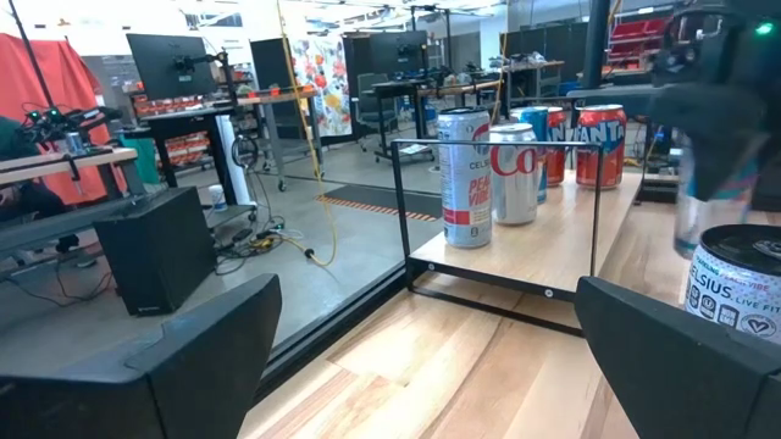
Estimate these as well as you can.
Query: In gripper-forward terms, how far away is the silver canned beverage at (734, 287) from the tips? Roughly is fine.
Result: 123 mm from the fingertips.
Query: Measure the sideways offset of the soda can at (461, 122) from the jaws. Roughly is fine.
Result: Maybe 60 mm to the right.
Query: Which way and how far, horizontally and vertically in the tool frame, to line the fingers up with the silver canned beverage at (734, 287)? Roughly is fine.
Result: Shift 204 mm to the right and 67 mm down.
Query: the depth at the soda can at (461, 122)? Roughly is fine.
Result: It's roughly 412 mm from the lens.
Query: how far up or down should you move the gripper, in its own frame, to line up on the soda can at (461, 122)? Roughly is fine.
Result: Roughly 14 mm up.
